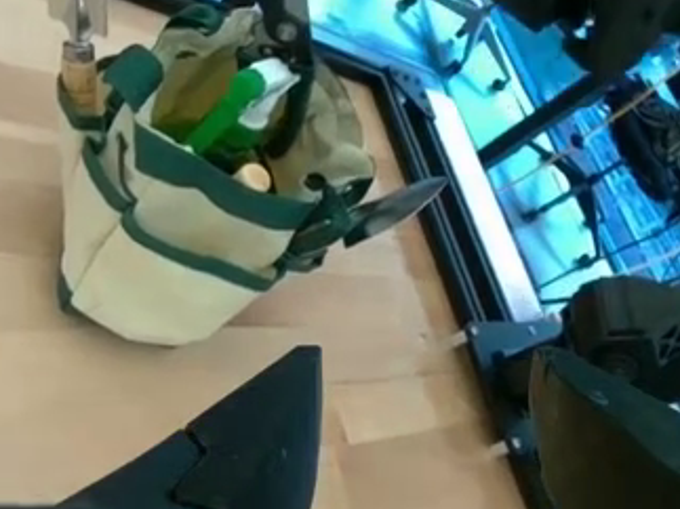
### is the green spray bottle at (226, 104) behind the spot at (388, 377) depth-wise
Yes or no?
no

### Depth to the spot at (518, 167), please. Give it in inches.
approximately 116.0 in

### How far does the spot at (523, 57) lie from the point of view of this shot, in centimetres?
approximately 337.1 cm

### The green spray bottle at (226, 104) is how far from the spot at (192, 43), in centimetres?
approximately 3.9 cm

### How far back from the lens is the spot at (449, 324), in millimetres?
approximately 652 mm

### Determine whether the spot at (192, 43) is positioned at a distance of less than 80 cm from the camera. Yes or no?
yes

